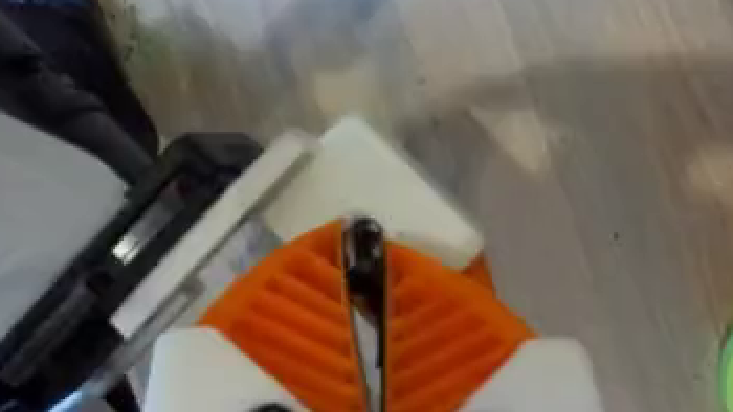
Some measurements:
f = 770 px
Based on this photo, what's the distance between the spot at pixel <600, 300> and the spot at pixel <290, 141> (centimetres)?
~22.2 centimetres.
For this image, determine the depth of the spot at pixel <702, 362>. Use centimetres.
~35.9 centimetres.
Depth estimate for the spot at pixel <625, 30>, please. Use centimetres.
~34.5 centimetres.
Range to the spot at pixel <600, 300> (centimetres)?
~36.6 centimetres.
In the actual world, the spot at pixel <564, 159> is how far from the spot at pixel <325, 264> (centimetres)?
~21.8 centimetres.
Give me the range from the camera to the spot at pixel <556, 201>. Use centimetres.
~36.4 centimetres.
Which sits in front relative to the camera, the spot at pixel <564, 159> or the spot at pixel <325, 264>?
The spot at pixel <325, 264>.
